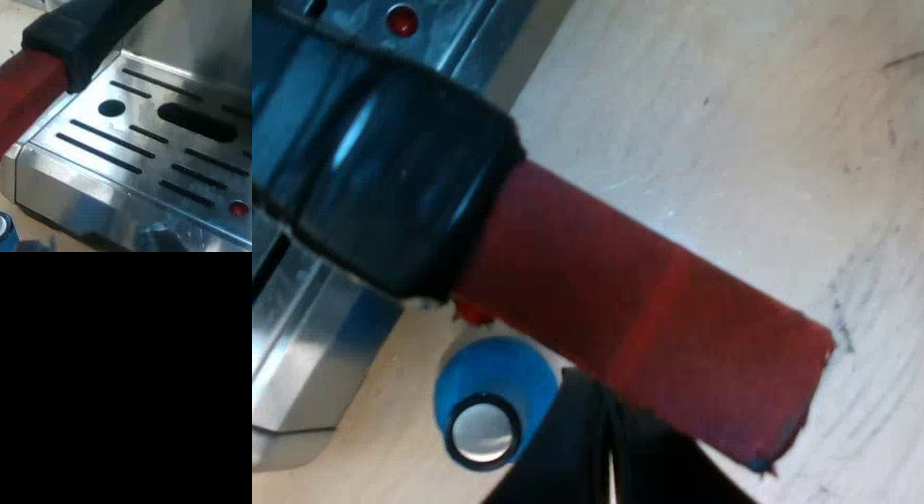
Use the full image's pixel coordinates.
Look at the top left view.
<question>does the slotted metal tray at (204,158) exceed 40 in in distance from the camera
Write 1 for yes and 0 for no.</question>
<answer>0</answer>
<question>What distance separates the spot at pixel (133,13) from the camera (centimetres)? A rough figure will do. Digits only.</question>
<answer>26</answer>
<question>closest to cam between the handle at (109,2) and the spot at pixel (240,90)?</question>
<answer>handle at (109,2)</answer>
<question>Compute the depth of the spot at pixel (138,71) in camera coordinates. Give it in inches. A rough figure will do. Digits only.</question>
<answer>17</answer>
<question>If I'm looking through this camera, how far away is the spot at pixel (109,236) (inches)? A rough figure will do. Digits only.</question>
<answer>15</answer>
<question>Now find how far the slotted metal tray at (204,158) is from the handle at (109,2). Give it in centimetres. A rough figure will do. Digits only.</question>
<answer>16</answer>
